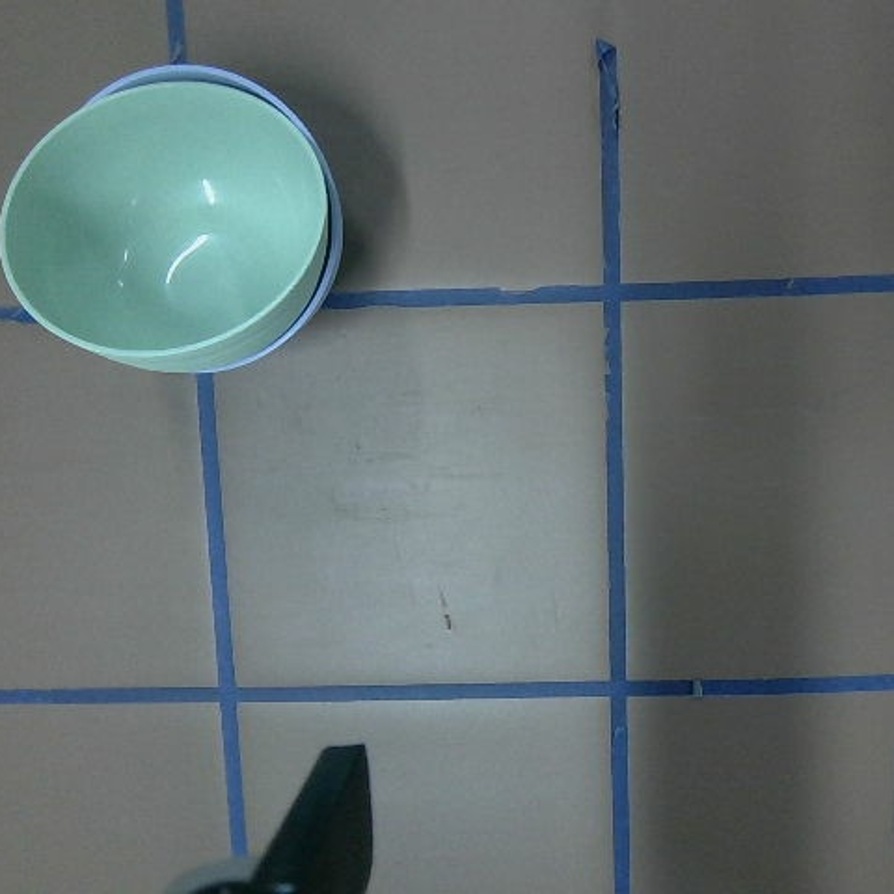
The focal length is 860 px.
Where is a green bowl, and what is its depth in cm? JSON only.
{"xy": [164, 218], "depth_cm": 47.8}
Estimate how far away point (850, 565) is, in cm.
51.3
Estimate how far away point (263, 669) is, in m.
0.531
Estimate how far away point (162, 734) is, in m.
0.538
